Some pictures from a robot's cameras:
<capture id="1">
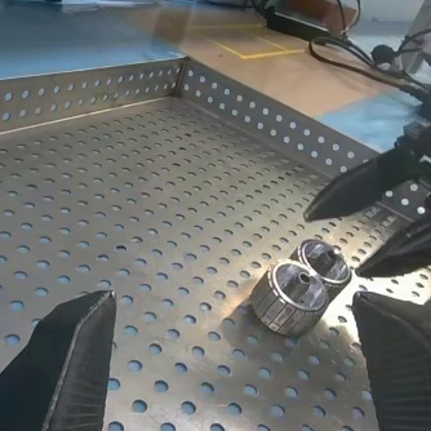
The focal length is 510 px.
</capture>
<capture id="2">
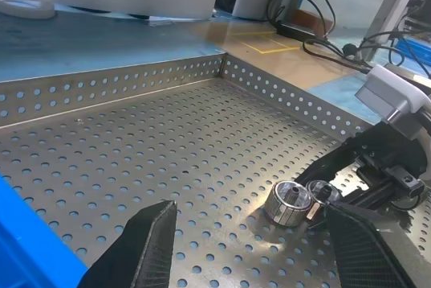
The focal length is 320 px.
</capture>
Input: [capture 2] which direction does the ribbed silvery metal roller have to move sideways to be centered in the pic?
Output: left
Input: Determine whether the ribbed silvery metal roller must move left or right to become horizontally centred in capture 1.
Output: left
